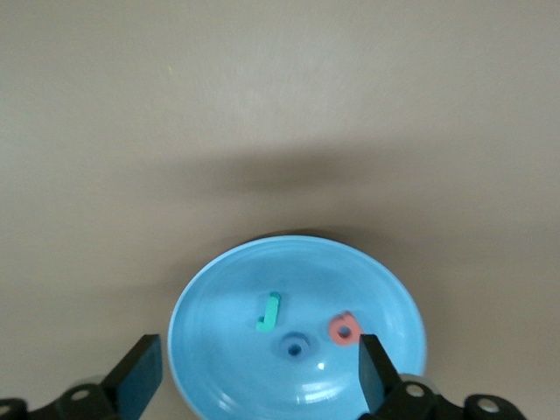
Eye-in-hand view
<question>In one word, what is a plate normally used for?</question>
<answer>Eating</answer>
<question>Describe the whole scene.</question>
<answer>A round, shiny blue plate sits on a plain beige surface with soft shadows behind it. Small green, pinkish-red and blue pieces lie on the plate. Two black gripper fingers reach in from the lower left and lower right, with the right one overlapping the plate in view.</answer>
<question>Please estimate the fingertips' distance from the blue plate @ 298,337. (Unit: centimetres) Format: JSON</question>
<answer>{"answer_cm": 12}</answer>
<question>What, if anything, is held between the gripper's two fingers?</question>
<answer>Nothing is gripped between them</answer>
